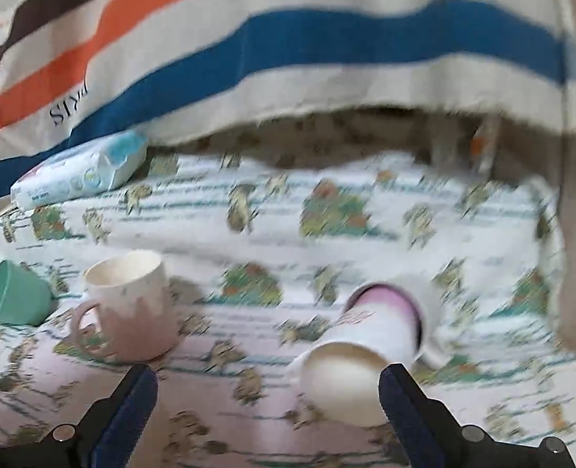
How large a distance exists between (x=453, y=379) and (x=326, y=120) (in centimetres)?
38.3

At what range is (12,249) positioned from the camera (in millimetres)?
383

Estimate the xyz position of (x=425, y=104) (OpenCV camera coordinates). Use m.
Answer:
(0.147, -0.143, 0.303)

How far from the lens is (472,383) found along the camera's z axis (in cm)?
23.5

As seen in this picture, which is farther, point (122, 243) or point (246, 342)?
point (122, 243)

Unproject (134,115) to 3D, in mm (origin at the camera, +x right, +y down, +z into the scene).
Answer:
(-208, -172, 389)

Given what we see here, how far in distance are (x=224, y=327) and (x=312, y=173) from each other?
194 mm

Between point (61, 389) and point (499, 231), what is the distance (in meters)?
0.516

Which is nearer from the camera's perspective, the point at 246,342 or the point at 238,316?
the point at 246,342

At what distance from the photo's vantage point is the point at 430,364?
259 millimetres

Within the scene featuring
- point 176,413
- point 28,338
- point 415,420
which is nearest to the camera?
point 415,420

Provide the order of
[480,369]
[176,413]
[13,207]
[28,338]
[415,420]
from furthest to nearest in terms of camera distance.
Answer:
1. [13,207]
2. [28,338]
3. [480,369]
4. [176,413]
5. [415,420]

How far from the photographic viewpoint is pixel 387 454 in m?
0.176

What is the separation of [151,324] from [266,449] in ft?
0.507

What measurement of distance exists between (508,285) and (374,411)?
10.87 inches

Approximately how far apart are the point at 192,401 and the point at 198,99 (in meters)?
0.329

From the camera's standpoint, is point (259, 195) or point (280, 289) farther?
point (280, 289)

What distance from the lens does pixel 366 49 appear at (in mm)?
295

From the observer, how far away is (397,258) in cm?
35.3

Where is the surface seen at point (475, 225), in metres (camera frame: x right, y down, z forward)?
(0.221, -0.017, 0.333)

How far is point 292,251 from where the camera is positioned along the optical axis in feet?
1.168

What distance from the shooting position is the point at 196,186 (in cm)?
34.5

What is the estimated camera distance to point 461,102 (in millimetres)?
244
